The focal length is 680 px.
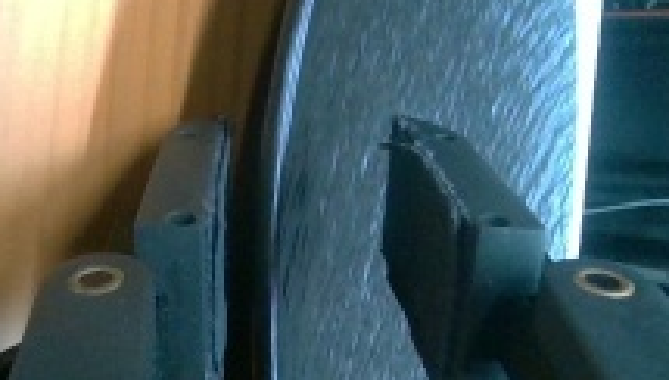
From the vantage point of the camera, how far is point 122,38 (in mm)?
92

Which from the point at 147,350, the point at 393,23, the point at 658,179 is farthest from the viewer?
the point at 658,179

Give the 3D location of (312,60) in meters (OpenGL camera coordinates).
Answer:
(-0.004, 0.020, -0.103)

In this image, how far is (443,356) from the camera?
82mm

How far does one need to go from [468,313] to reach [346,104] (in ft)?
0.165

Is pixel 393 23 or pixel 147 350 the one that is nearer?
pixel 147 350

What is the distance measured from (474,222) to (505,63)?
0.135 meters

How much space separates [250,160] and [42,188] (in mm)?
33

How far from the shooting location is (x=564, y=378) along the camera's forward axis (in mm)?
66

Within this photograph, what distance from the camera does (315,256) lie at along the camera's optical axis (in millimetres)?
111

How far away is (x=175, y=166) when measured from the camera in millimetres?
87

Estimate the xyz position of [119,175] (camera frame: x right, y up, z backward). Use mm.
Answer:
(-30, 2, -93)

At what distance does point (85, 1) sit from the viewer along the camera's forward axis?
0.281 feet

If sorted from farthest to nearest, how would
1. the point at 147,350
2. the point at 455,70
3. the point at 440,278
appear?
the point at 455,70, the point at 440,278, the point at 147,350

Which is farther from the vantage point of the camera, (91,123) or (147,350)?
(91,123)

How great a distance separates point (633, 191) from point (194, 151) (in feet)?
5.781

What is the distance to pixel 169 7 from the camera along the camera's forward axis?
0.100 metres

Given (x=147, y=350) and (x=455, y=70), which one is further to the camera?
(x=455, y=70)

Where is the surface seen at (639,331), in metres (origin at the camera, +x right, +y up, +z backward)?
(0.027, -0.013, -0.066)

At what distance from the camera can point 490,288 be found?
78mm

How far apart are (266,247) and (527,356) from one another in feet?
0.118

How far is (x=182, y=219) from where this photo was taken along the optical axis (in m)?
0.073
